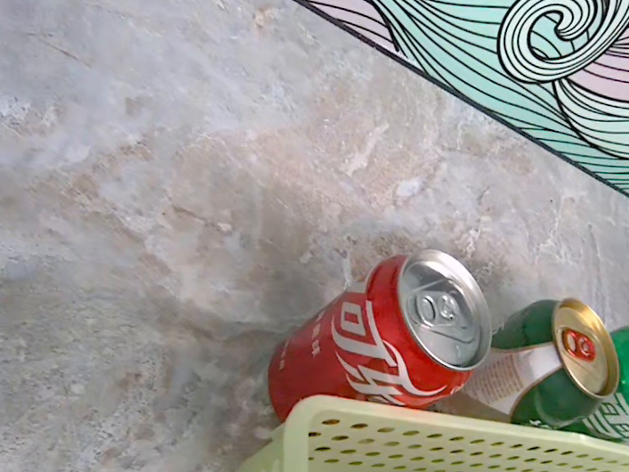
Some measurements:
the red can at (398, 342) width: 0.051 m
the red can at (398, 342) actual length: 0.114 m
